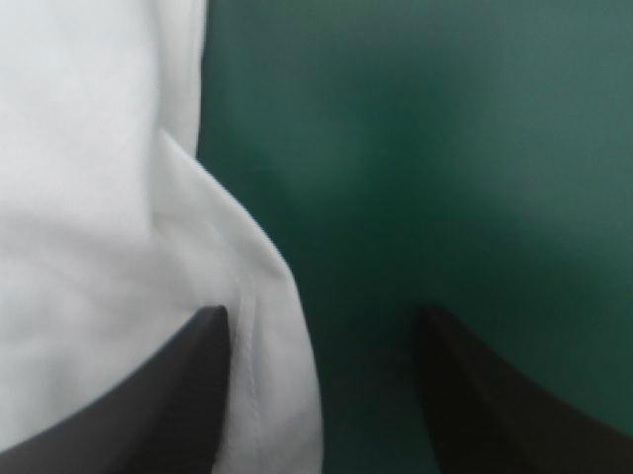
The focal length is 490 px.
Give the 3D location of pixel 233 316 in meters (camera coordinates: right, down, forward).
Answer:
(-0.020, 0.025, 0.118)

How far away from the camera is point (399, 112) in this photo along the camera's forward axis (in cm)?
10.8

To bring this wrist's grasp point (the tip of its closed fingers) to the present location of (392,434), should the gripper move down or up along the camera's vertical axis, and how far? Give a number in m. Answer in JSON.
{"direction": "down", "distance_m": 0.027}

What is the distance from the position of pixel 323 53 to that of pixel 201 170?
37 millimetres

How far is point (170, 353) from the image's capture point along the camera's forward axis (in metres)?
0.10

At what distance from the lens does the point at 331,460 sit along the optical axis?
0.448 feet

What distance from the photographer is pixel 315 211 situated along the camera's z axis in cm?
11.8

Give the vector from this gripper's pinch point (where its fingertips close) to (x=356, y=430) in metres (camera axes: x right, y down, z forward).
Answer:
(0.010, 0.026, 0.010)

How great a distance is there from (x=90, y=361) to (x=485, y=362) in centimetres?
9.0

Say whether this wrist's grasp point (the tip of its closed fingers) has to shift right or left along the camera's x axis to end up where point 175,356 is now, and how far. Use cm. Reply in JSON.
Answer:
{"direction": "left", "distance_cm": 2.8}

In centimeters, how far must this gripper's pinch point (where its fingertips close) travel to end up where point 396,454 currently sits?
4.0

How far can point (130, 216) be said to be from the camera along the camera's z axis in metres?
0.10

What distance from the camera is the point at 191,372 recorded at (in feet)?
0.30

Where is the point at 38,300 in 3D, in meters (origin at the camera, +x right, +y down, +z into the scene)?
(-0.062, 0.020, 0.111)

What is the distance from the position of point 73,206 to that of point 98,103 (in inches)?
0.87

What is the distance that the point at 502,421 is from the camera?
0.07 m

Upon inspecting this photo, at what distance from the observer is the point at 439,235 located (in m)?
0.11

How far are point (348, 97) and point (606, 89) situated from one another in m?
0.05

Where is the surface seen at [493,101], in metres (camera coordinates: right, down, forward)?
(0.038, -0.024, 0.105)

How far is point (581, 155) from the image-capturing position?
10.5 centimetres

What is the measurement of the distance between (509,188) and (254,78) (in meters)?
0.06

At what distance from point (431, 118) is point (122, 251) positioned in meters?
0.07
